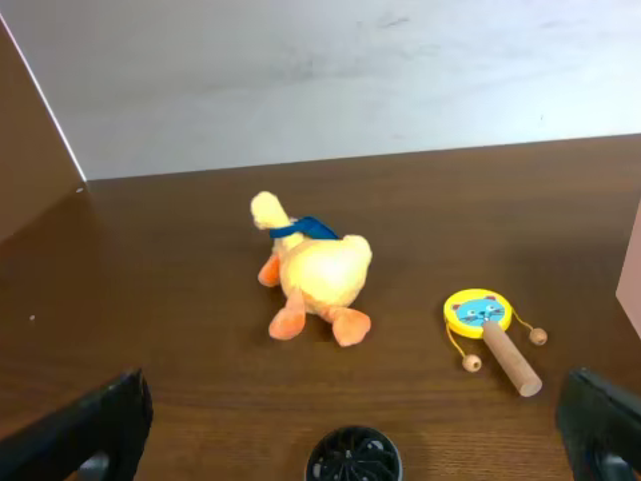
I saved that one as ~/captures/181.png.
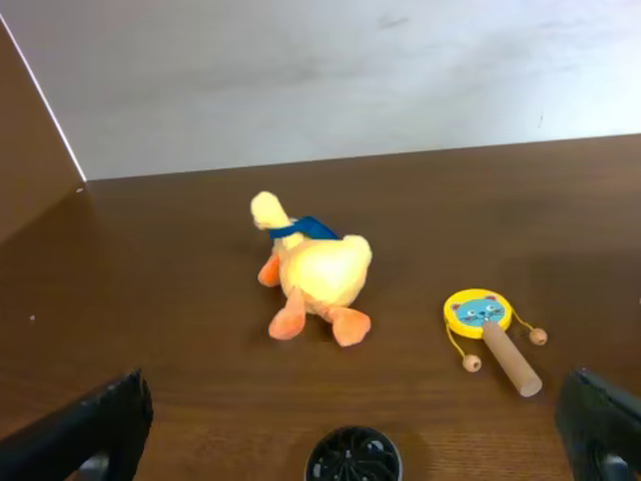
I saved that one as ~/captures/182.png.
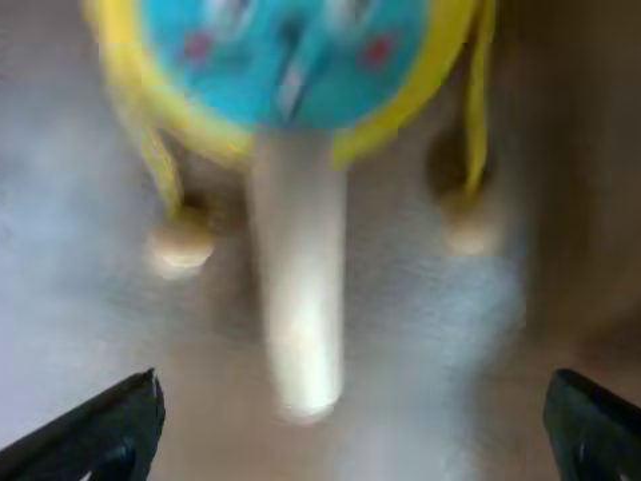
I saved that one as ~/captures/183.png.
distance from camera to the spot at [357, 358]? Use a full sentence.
The spot at [357, 358] lies at roughly 4.5 inches from the camera.

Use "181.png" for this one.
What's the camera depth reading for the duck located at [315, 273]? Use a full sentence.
The duck located at [315, 273] sits 13.2 inches from the camera.

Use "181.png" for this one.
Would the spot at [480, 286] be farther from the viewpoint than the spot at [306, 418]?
yes

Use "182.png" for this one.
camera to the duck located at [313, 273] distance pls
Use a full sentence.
The photo places the duck located at [313, 273] at a depth of 13.2 inches.

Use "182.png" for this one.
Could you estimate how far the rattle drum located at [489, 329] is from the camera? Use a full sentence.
The distance between the lens and the rattle drum located at [489, 329] is 11.8 inches.

